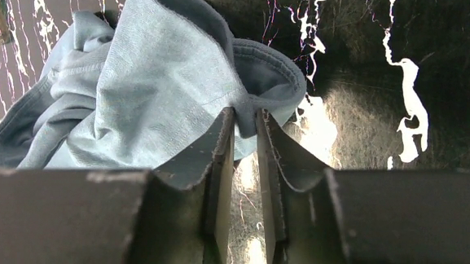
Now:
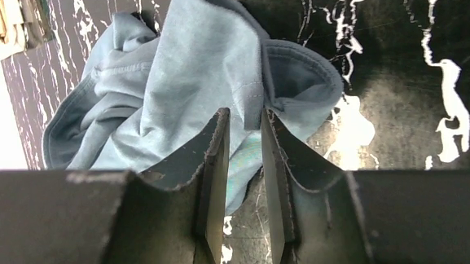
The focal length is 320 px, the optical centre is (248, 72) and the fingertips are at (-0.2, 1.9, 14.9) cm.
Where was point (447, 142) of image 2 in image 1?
[407, 141]
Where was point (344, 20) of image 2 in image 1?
[307, 20]
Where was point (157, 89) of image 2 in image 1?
[108, 87]
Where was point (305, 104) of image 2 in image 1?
[269, 104]
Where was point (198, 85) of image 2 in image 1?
[155, 86]
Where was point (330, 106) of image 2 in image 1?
[293, 106]
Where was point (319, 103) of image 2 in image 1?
[283, 103]
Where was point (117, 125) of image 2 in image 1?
[71, 127]
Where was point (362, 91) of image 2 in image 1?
[325, 92]
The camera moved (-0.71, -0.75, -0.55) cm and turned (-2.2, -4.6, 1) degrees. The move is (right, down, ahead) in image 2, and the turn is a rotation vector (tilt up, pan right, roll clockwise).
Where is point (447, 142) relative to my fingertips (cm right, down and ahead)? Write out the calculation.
In image 1: (407, 141)
Lens distortion: small
Without the rotation = (407, 141) rotated by (2.2, 4.6, -1) degrees = (440, 128)
Parallax in y = 128 - 142 = -14 px
Pixels from centre = 128 - 72 = 56 px
Depth = (focal length * move down - pixels from centre * move ahead) / parallax = (320 * (-0.75) - 56 * (-0.55)) / (-14) = (-240 - (-30.8)) / (-14) = -209.2 / (-14) = 14.9 cm
Right of the camera = (x - centre x) * depth / focal length = (447 - 248) * 14.9 / 320 = 9.3 cm
Down from the camera = (y - centre y) * depth / focal length = (142 - 72) * 14.9 / 320 = 3.3 cm
From the fingertips = (right, down, depth) - fingertips = (9.3, 3.3, 14.9) - (-0.2, 1.9, 14.9) = (9.5, 1.4, 0.0) cm
Between the fingers? no
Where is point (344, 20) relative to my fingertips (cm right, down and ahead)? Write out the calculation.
In image 1: (307, 20)
Lens distortion: small
Without the rotation = (307, 20) rotated by (2.2, 4.6, -1) degrees = (333, 5)
Parallax in y = 5 - 20 = -15 px
Pixels from centre = 5 - 72 = -67 px
Depth = (focal length * move down - pixels from centre * move ahead) / parallax = (320 * (-0.75) - (-67) * (-0.55)) / (-15) = (-240 - 36.85) / (-15) = -276.85 / (-15) = 18.5 cm
Right of the camera = (x - centre x) * depth / focal length = (344 - 248) * 18.5 / 320 = 5.5 cm
Down from the camera = (y - centre y) * depth / focal length = (20 - 72) * 18.5 / 320 = -3.0 cm
From the fingertips = (right, down, depth) - fingertips = (5.5, -3.0, 18.5) - (-0.2, 1.9, 14.9) = (5.7, -4.9, 3.6) cm
Between the fingers? no
